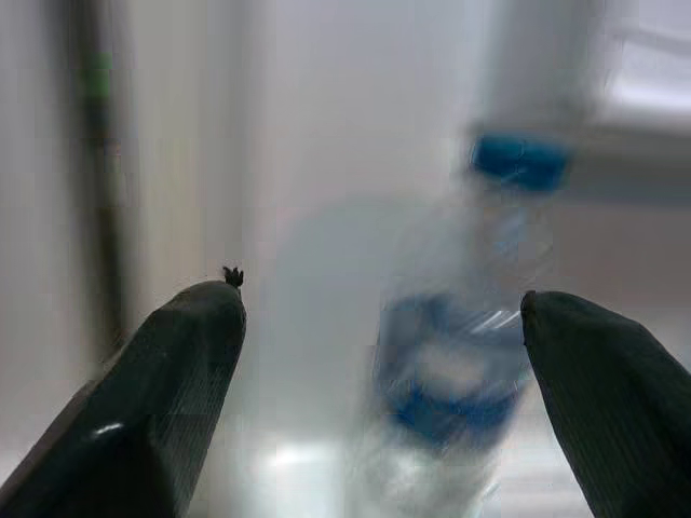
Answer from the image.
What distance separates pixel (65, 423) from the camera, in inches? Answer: 2.3in.
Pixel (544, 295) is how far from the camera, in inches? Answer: 3.9in.
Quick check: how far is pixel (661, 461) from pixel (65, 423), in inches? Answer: 3.2in.
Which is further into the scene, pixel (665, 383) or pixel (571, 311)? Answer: Pixel (571, 311).
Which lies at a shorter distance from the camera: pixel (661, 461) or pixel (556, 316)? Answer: Pixel (661, 461).
